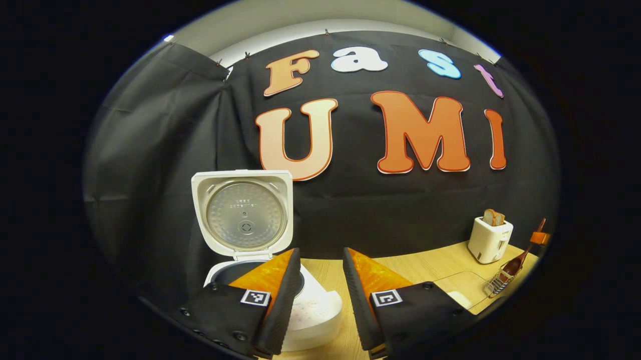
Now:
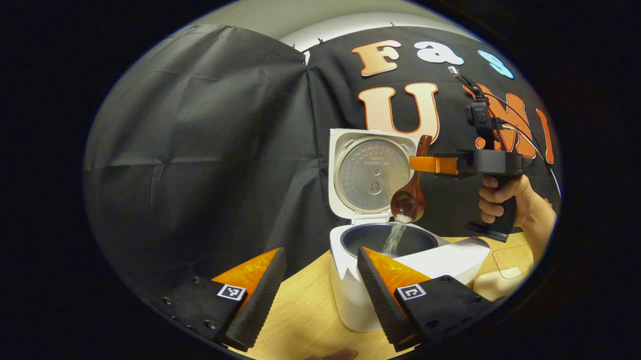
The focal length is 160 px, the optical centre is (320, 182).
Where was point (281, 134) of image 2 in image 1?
[182, 165]
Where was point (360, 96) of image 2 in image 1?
[257, 120]
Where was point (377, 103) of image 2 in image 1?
[271, 128]
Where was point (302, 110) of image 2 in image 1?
[205, 137]
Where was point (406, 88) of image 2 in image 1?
[303, 107]
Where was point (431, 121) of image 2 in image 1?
[324, 145]
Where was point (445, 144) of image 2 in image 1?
[340, 170]
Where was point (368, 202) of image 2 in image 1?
[244, 241]
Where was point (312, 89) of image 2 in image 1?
[221, 112]
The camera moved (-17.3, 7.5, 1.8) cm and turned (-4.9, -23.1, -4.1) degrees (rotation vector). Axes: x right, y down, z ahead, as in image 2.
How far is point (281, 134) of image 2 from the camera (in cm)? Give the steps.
Match in image 1: (182, 165)
Lens distortion: too large to triangulate
Depth ≈ 67.0 cm
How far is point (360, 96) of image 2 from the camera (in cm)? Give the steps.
Match in image 1: (257, 120)
Lens distortion: too large to triangulate
Depth ≈ 60.9 cm
